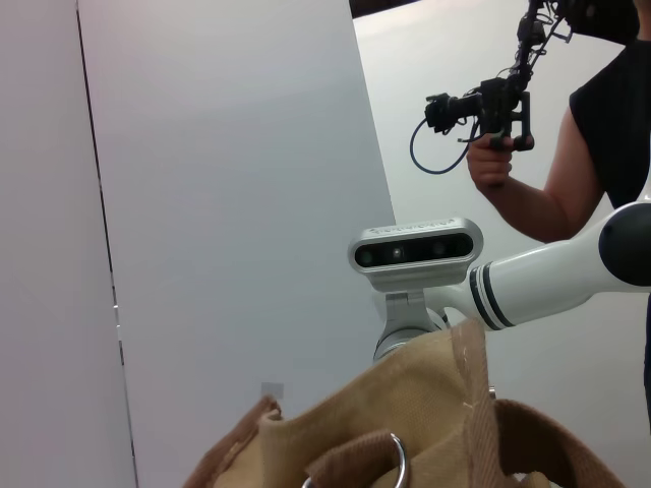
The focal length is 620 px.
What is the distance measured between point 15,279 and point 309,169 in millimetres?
380

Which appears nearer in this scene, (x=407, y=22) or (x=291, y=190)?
(x=291, y=190)

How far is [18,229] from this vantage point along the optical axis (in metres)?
0.687

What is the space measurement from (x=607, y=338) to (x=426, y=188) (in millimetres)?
1004

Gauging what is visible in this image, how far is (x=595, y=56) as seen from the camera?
8.556 ft

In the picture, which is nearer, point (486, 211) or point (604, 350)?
point (604, 350)

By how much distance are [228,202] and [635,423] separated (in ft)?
6.697

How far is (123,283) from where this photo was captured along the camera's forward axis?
86.3 centimetres

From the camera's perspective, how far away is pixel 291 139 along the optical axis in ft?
2.774

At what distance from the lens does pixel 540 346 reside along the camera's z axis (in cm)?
237.2

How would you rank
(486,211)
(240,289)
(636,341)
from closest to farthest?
(240,289) → (636,341) → (486,211)

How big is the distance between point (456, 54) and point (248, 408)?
2576 mm

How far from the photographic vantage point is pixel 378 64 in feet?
10.075

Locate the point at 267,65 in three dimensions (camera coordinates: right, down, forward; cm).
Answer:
(-7.2, -25.3, 86.6)

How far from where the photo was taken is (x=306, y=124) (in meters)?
0.844

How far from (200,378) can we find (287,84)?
41.7cm

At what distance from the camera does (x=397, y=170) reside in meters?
2.928

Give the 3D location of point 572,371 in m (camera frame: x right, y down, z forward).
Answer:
(0.948, 0.467, 2.340)

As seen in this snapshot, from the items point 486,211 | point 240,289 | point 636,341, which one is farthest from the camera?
point 486,211

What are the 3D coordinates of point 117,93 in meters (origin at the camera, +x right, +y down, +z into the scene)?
(-0.291, -0.223, 0.903)

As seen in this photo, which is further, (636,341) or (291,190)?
(636,341)

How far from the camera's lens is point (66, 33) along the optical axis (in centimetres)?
88.5

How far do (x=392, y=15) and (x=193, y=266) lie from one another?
103.66 inches
